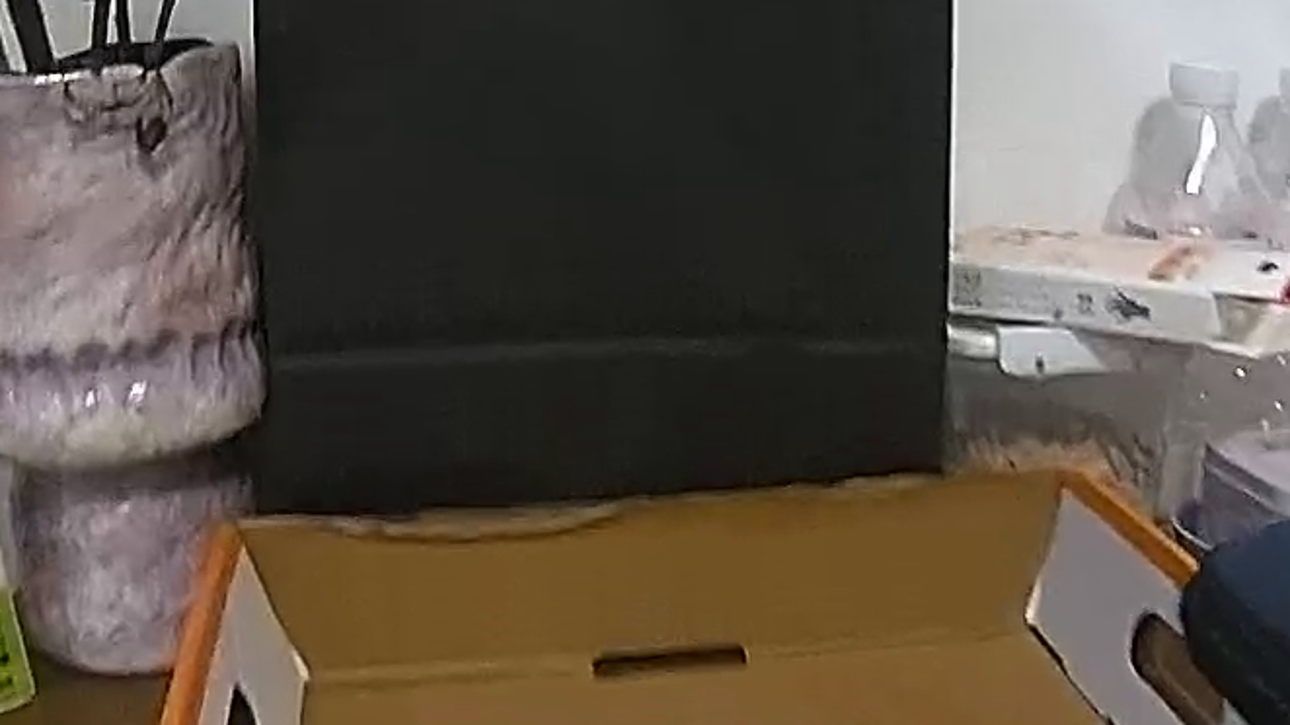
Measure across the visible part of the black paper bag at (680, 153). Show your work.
True span ≈ 25.3 cm
Edges: (252, 153), (948, 153)
Apparent span = 948 - 252 = 696 px
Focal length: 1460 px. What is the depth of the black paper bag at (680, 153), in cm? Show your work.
Distance from the camera = focal length × true span / apparent span = 1460 × 25.3 / 696 = 53.1 cm
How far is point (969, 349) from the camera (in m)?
0.552
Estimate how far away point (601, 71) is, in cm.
50.4
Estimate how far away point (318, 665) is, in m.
0.550
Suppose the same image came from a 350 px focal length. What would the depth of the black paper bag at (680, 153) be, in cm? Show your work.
Distance from the camera = focal length × true span / apparent span = 350 × 25.3 / 696 = 12.7 cm
